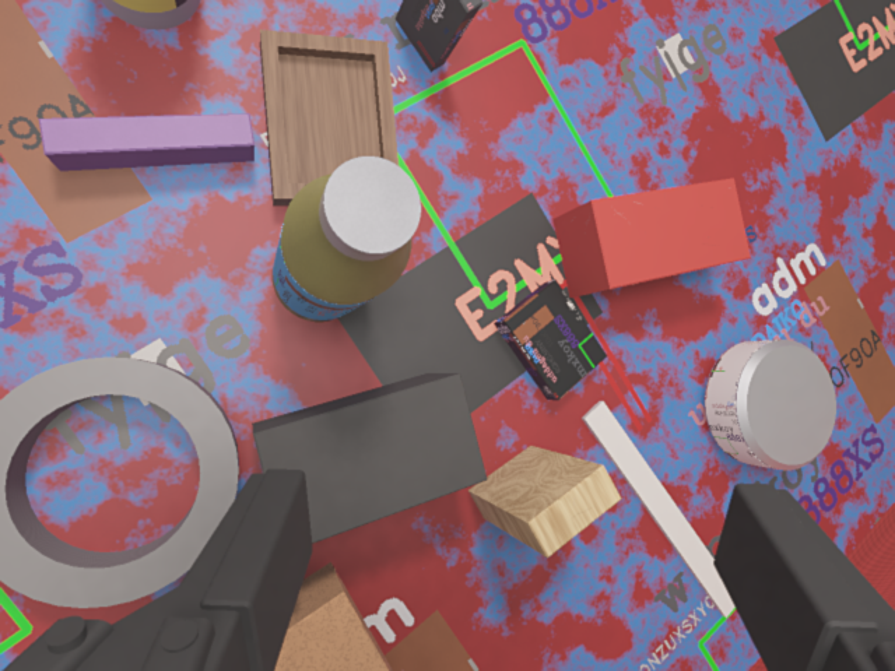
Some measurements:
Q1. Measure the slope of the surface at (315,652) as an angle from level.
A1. 0°

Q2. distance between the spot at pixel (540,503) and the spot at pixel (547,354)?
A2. 4 inches

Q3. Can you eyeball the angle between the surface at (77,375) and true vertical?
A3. 90°

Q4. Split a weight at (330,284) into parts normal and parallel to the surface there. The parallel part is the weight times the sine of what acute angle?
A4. 69°

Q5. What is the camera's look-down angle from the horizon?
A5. 71°

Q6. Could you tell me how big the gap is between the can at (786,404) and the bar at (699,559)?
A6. 2 inches

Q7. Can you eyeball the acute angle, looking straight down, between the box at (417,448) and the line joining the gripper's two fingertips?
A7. 17°

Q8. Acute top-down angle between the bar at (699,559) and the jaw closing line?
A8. 50°

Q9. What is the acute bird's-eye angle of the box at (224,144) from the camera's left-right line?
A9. 10°

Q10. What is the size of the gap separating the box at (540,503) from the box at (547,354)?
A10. 1 inch

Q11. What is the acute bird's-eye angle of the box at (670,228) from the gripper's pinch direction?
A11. 15°

